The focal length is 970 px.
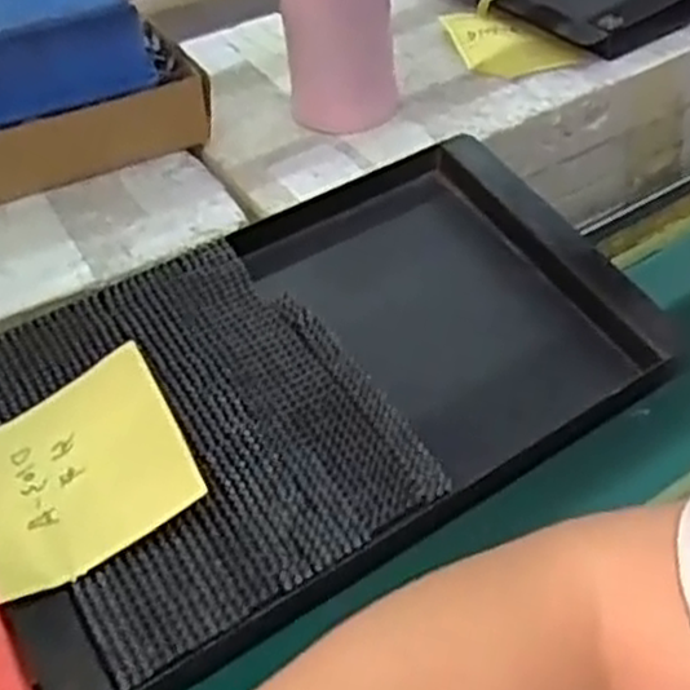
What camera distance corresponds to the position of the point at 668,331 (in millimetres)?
559

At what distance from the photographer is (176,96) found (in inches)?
26.00

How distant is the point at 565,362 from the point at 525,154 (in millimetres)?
223

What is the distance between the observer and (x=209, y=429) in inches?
20.00

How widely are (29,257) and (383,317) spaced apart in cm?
22.1

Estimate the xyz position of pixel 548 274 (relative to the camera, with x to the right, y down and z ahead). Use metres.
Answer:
(0.128, -0.045, 0.600)

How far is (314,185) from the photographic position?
0.653 m

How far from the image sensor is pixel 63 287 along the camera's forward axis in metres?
0.584

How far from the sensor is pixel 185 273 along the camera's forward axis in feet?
1.874

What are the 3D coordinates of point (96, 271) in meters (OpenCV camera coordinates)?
(-0.150, -0.045, 0.591)

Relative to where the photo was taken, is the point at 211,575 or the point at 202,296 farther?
the point at 202,296

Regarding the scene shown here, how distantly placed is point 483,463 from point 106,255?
0.262 metres

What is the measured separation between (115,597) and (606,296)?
0.320 m

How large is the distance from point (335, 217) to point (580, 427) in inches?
8.37

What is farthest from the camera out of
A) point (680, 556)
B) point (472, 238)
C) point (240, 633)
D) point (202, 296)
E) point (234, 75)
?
point (234, 75)

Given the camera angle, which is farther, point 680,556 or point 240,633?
point 240,633

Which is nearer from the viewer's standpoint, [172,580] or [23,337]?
[172,580]

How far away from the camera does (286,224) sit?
62.0cm

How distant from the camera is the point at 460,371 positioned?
0.569m

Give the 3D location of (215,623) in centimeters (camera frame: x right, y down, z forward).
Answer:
(-5.8, 12.3, 45.4)

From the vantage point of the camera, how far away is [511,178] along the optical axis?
0.615 meters

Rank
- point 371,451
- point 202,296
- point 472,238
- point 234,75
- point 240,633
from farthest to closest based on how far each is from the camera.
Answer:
point 234,75
point 472,238
point 202,296
point 371,451
point 240,633

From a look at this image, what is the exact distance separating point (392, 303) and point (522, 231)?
9.5 cm
